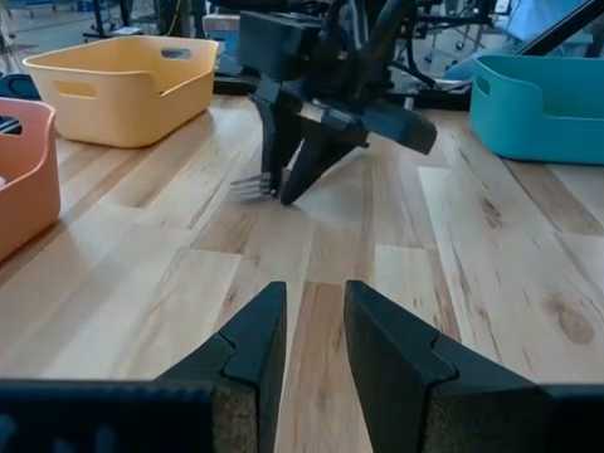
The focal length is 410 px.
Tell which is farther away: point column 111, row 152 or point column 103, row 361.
point column 111, row 152

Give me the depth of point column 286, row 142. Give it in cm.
33.5 cm

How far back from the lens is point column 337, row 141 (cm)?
30.5 cm

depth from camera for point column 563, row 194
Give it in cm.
36.8 cm

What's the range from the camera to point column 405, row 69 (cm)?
57.9 cm

